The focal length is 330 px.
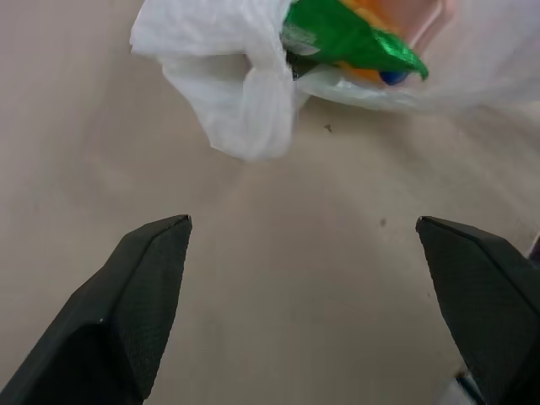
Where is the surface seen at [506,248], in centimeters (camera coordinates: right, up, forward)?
(5.1, -0.9, 7.2)

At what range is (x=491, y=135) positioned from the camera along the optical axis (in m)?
0.302

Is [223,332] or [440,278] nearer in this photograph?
[440,278]

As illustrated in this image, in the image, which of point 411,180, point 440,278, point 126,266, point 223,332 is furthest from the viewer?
point 411,180

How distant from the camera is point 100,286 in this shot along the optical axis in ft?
0.203

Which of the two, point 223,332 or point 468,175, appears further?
point 468,175

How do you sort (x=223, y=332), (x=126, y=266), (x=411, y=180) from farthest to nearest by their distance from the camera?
(x=411, y=180)
(x=223, y=332)
(x=126, y=266)

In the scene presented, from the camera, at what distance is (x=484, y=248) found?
0.236ft

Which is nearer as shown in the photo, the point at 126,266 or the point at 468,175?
the point at 126,266

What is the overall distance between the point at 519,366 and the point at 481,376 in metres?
0.012

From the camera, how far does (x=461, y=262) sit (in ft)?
0.261

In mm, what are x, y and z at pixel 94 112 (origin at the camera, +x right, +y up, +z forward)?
(-102, 54, 194)

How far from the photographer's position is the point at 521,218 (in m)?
0.252

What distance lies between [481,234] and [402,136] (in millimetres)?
197

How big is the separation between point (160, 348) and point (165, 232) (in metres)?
0.027

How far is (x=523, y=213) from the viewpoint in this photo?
255 mm

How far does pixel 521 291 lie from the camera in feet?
0.203

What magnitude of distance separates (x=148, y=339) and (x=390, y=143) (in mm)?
227

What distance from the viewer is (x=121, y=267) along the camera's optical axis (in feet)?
0.217

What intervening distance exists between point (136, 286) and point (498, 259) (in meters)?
0.074

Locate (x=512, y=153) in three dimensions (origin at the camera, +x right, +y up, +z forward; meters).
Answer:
(0.218, 0.046, 0.296)

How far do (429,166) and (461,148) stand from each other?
5.1 centimetres

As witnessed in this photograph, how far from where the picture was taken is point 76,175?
169mm
